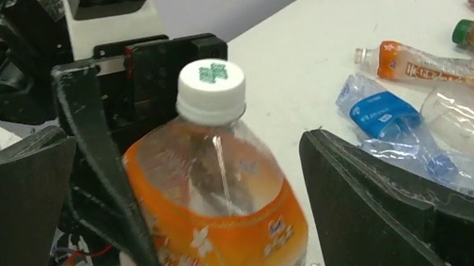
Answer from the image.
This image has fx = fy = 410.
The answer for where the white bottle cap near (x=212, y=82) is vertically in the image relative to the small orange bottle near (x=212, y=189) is up.
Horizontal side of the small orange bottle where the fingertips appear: left
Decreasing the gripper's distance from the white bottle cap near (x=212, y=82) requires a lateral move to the right.
